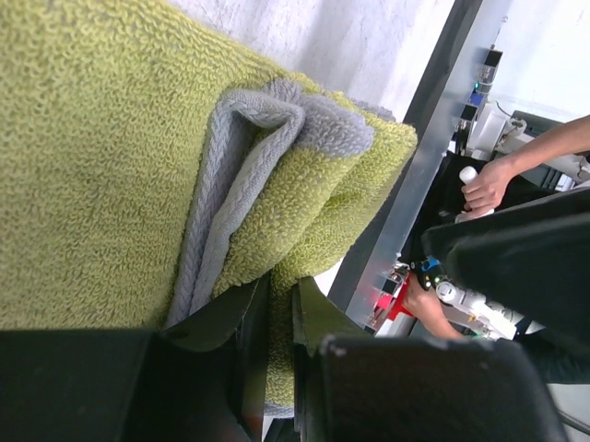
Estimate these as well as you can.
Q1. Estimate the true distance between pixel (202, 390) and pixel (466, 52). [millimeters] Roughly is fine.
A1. 551

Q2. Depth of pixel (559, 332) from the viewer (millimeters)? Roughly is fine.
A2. 95

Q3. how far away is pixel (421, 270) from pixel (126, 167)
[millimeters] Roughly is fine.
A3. 990

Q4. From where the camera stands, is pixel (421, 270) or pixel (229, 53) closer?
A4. pixel (229, 53)

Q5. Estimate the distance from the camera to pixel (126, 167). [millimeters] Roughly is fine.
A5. 77

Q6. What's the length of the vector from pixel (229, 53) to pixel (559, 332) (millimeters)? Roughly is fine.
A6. 111

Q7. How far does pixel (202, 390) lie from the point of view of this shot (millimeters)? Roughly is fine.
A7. 46

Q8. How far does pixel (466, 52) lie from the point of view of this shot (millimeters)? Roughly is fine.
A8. 474

